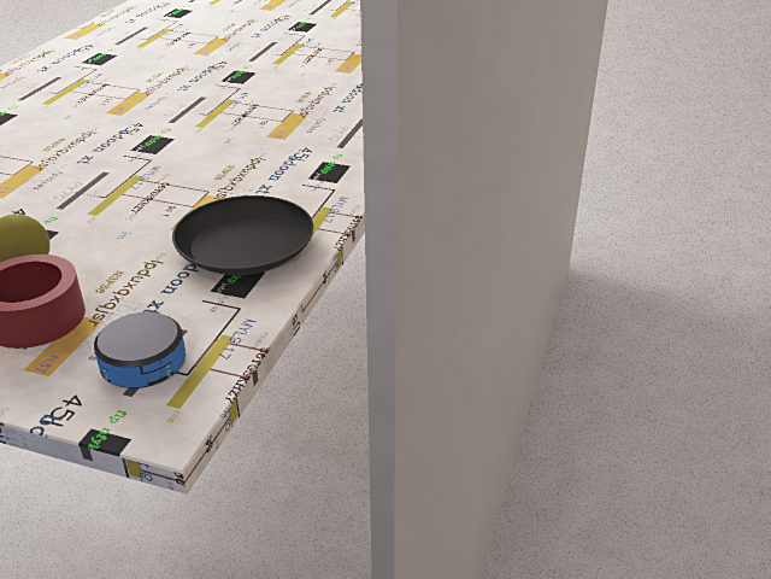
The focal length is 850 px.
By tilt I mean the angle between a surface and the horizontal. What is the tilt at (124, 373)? 90 degrees.
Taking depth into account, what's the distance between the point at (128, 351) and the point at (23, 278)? 0.20 m.
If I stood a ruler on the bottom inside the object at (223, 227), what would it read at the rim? 0.02 m.
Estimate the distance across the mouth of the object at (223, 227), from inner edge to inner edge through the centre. 0.16 m.
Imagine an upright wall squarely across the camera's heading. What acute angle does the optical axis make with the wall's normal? 35 degrees.
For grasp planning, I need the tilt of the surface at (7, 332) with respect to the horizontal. 90 degrees.
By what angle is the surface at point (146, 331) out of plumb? 90 degrees.
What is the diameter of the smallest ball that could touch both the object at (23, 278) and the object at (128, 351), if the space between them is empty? 0.06 m.
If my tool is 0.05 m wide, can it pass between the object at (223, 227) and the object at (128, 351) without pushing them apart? Yep.
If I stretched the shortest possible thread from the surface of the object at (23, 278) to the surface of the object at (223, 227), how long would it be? 0.12 m.
